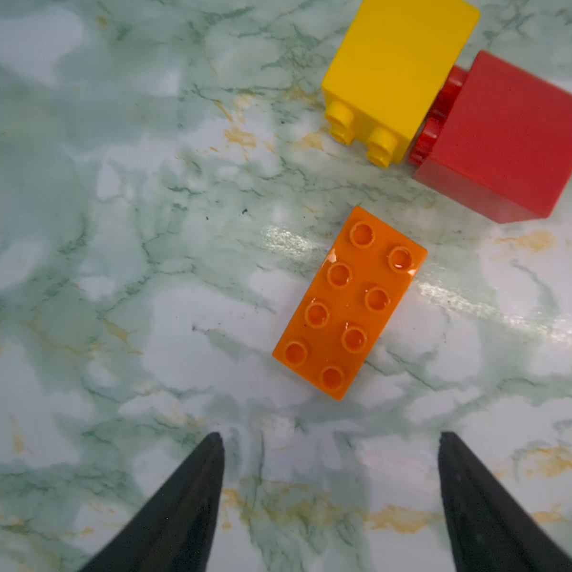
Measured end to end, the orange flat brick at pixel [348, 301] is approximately 6 centimeters.
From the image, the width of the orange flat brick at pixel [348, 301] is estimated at 3 centimeters.
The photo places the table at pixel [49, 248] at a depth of 14 centimeters.
